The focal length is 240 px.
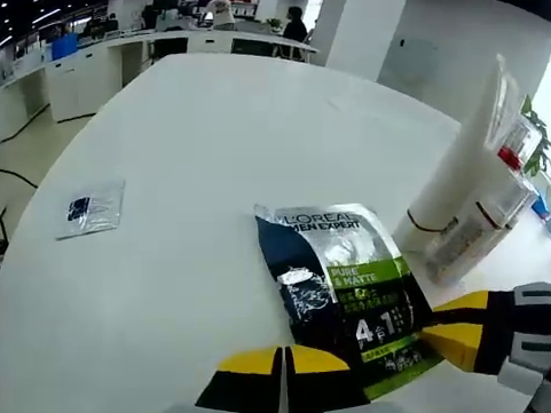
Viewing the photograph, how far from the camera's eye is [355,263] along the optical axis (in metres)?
0.170

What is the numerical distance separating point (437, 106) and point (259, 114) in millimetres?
2807

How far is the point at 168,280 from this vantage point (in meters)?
0.140

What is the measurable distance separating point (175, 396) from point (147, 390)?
0.017 meters

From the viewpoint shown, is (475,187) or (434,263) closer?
(475,187)

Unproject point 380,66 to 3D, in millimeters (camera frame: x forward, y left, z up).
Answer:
(2279, -1191, 1661)

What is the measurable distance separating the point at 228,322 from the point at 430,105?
308.7 centimetres

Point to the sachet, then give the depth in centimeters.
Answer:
(341, 295), 14.8 centimeters

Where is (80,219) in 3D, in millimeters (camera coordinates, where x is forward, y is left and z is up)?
(158, 167, -5)

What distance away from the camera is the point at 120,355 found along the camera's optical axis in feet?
0.320

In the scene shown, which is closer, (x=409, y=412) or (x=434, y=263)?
(x=409, y=412)

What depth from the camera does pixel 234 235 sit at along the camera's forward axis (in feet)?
0.583

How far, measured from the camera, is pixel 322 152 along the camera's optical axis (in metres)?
0.297

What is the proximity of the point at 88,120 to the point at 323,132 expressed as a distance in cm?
250.9

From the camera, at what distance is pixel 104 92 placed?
1.739m

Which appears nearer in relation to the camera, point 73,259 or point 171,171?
point 73,259

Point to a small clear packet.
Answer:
(91, 207)

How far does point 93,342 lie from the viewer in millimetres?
97

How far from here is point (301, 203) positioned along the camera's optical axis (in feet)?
0.715
